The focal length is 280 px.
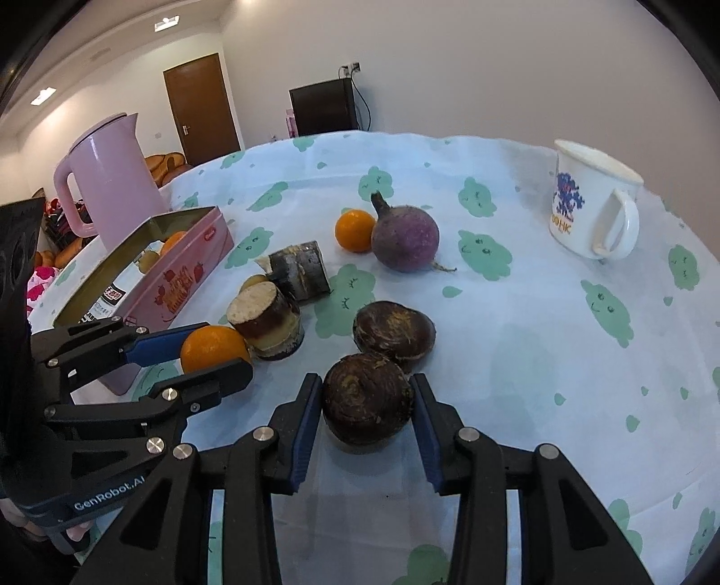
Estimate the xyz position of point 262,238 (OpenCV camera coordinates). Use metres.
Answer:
(-0.103, -0.073, 0.263)

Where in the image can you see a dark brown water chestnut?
(367, 404)

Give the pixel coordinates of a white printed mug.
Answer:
[592, 207]

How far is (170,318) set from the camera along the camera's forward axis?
0.194 metres

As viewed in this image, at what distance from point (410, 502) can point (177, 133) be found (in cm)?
458.3

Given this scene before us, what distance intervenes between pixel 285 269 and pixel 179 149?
4425 mm

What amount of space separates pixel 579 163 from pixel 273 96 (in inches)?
119.35

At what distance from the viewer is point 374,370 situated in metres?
0.109

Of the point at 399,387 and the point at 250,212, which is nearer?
the point at 399,387

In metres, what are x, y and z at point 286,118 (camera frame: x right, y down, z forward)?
(-0.702, -1.745, 2.005)

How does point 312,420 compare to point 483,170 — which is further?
point 483,170

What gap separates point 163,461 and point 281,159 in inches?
15.65

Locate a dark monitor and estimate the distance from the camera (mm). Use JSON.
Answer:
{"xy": [324, 108], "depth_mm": 1515}

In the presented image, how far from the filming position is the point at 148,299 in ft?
0.555

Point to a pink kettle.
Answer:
[108, 185]

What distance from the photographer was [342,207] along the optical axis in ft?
0.946

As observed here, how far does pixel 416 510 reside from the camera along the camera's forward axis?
3.74 inches

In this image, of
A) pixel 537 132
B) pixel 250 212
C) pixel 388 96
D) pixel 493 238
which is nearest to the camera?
pixel 493 238

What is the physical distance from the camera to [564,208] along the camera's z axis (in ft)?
0.637

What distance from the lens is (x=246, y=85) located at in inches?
91.63

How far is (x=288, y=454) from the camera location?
0.072 meters
